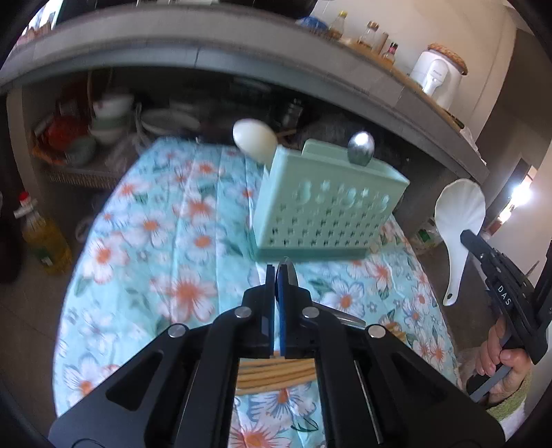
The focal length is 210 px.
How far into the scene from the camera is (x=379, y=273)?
0.301 meters

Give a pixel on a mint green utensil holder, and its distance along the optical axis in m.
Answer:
(328, 203), 0.230 m

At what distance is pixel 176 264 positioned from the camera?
21.3 cm

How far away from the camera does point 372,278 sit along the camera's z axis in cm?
28.6

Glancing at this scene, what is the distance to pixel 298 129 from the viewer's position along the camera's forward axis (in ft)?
2.024

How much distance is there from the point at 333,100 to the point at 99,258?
46.0 centimetres

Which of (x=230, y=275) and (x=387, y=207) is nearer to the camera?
(x=230, y=275)

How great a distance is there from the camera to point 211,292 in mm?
208

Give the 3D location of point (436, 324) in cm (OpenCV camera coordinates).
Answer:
(29.4, 19.5, 27.3)

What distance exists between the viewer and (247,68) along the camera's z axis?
302 mm

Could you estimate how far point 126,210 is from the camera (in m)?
0.230

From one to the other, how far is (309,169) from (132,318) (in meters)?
0.222

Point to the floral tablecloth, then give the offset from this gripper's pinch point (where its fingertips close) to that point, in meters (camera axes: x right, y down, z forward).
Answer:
(173, 241), offset (-0.124, -0.008, 0.099)

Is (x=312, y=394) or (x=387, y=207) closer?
(x=312, y=394)

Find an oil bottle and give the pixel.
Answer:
(45,238)

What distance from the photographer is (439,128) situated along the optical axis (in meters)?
0.365

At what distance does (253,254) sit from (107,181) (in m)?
0.499

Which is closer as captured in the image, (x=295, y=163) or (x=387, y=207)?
(x=295, y=163)

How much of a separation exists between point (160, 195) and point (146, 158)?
121mm

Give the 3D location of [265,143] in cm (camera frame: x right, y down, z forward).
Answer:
(-1.3, -8.4, 22.5)
